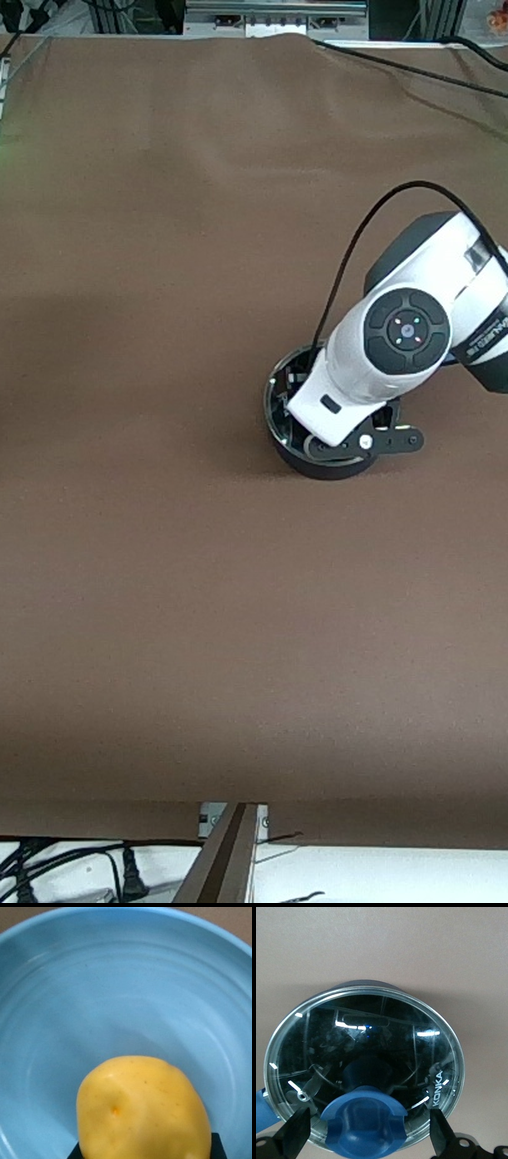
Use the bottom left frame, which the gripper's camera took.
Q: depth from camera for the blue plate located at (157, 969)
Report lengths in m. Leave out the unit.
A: 0.143
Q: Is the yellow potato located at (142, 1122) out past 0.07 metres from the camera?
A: yes
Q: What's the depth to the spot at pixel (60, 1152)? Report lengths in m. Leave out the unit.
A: 0.173
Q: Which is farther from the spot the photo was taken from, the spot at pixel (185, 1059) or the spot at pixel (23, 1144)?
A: spot at pixel (23, 1144)
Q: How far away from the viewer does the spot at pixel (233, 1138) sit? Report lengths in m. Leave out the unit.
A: 0.152
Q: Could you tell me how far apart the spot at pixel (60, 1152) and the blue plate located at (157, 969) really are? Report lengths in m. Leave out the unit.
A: 0.115
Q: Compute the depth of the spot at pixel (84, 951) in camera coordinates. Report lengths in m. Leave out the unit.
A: 0.143
